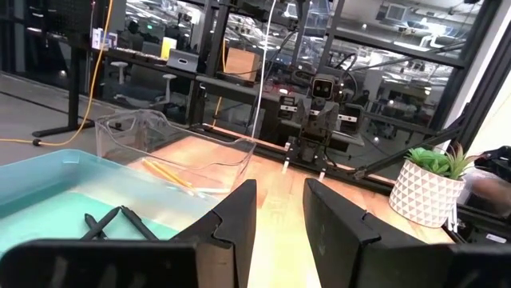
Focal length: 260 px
[request] What is the forward (approach-axis) distance from the jaw tips to the teal tray at (65, 184)? No need to be exact. Use a full sentence.
[reply] Measured along the approach axis, the fingertips are short of the teal tray at (65, 184) by 244 millimetres.
[request] Should the hand be moved left or right to match up with the teal tray at (65, 184)? Use a full sentence.
[reply] In this image, the teal tray at (65, 184) sits on the gripper's left.
